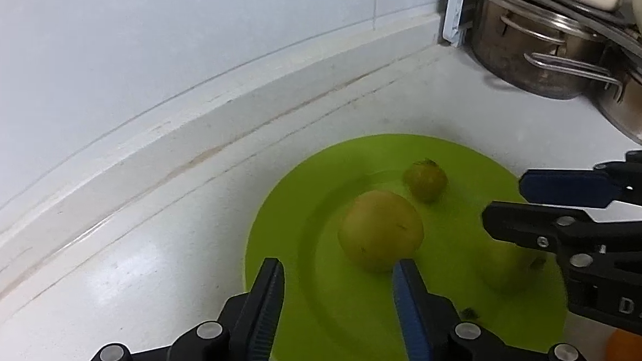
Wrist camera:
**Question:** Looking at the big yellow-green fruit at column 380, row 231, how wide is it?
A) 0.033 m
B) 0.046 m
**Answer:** B)

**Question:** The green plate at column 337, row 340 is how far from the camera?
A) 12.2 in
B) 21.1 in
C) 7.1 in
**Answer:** C)

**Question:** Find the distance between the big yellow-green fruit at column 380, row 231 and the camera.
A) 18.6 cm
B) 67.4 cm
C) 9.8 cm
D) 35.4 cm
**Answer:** A)

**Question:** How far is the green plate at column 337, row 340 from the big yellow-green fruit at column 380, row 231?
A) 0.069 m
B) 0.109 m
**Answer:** A)

